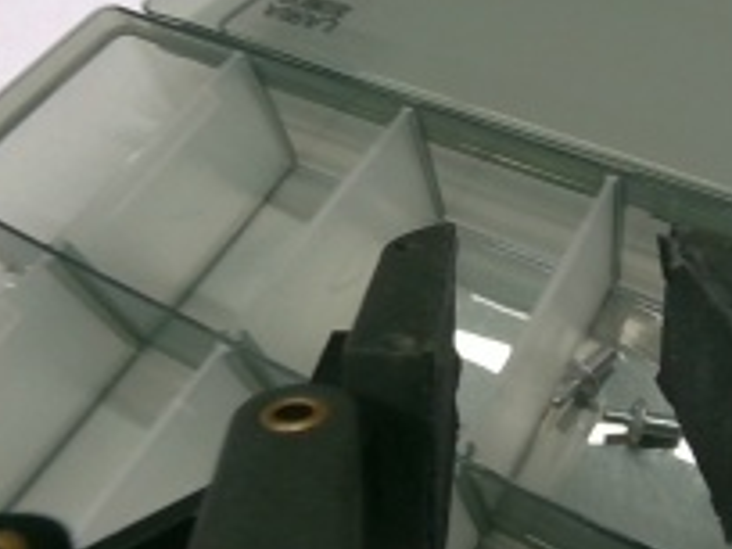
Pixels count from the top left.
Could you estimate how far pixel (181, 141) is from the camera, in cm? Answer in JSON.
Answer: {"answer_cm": 18.9}
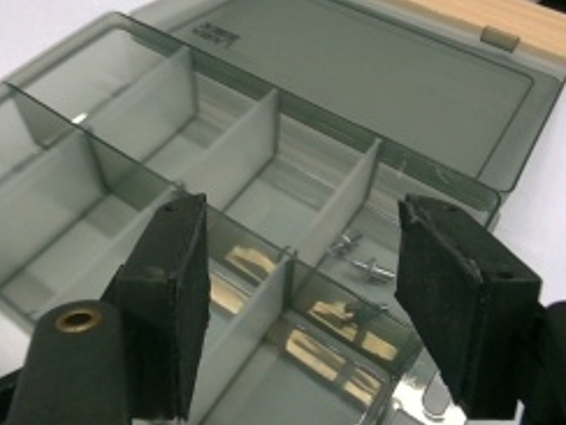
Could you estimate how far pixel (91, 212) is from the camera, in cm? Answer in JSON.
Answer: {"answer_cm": 21.8}
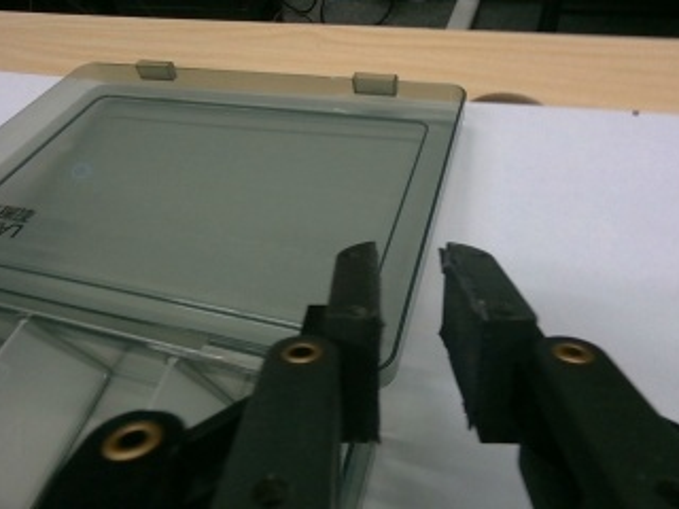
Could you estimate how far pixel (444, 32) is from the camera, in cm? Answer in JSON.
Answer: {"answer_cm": 28.7}
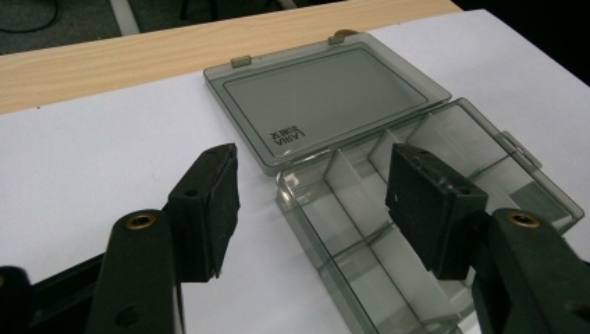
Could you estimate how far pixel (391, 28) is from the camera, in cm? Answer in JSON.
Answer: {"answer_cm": 38.7}
